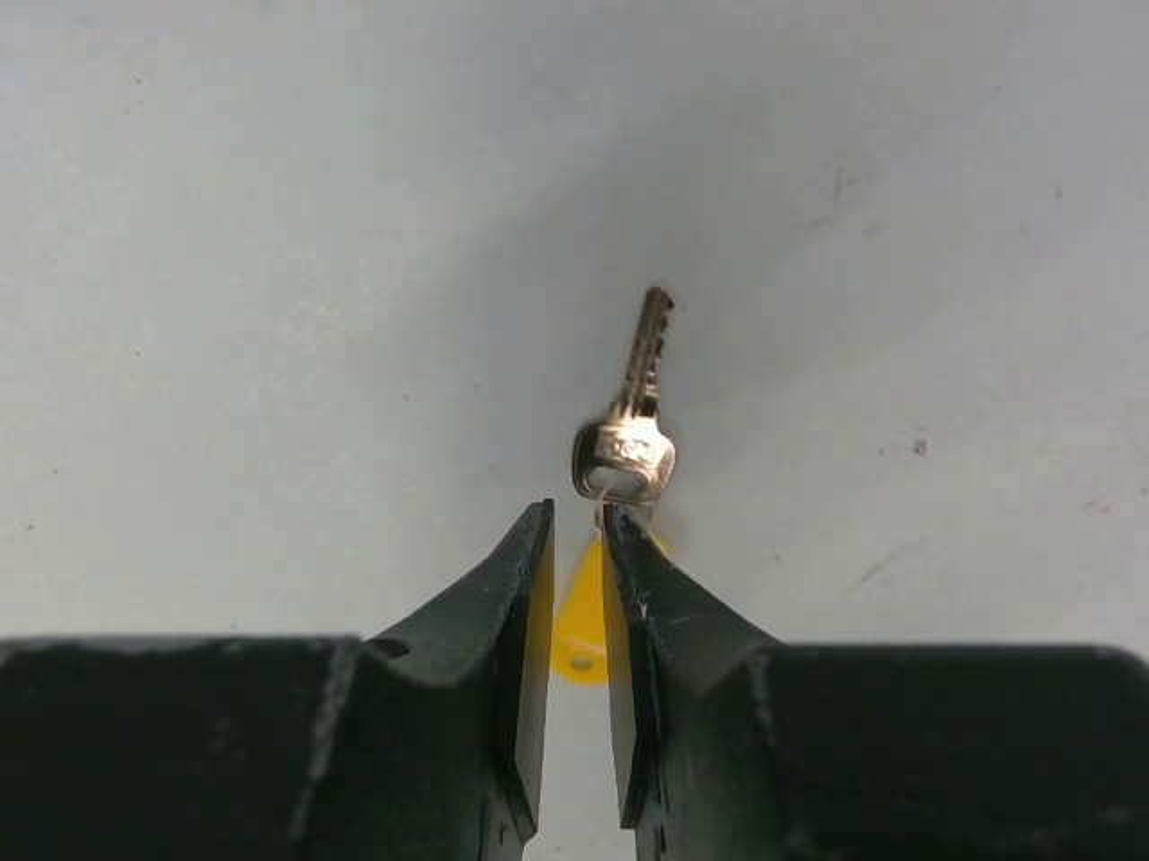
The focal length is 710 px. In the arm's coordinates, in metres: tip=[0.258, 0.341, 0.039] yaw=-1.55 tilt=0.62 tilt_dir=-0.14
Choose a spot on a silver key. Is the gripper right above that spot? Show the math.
Silver key: pixel (623, 458)
Where the gripper would land: (567, 477)
Error right in the picture: about 0.014 m
Error up in the picture: about 0.005 m
Picture right, in the arm's axes = (cos(yaw), sin(yaw)) = (cos(-1.55), sin(-1.55)) = (0.021, -1.000)
Picture up, in the arm's axes = (-sin(yaw), cos(yaw)) = (1.000, 0.021)
Move = error right * picture right + error up * picture up = 0.014 * (0.021, -1.000) + 0.005 * (1.000, 0.021) = (0.005, -0.014) m
New position = tip + move = (0.258, 0.341) + (0.005, -0.014) = (0.263, 0.327) m
Distance to move = sqrt(0.005^2 + (-0.014)^2) = 0.015 m
Lined up (within 0.02 m)? 0.015 < 0.02, so yes
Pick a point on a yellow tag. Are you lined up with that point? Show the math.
Yellow tag: pixel (580, 628)
Where the gripper would land: (567, 477)
Error right in the picture: about 0.003 m
Error up in the picture: about -0.040 m
Picture right, in the arm's axes = (cos(yaw), sin(yaw)) = (cos(-1.55), sin(-1.55)) = (0.021, -1.000)
Picture up, in the arm's axes = (-sin(yaw), cos(yaw)) = (1.000, 0.021)
Move = error right * picture right + error up * picture up = 0.003 * (0.021, -1.000) + (-0.040) * (1.000, 0.021) = (-0.040, -0.004) m
New position = tip + move = (0.258, 0.341) + (-0.040, -0.004) = (0.218, 0.337) m
Distance to move = sqrt((-0.040)^2 + (-0.004)^2) = 0.040 m
Lined up (within 0.02 m)? 0.040 >= 0.02, so no
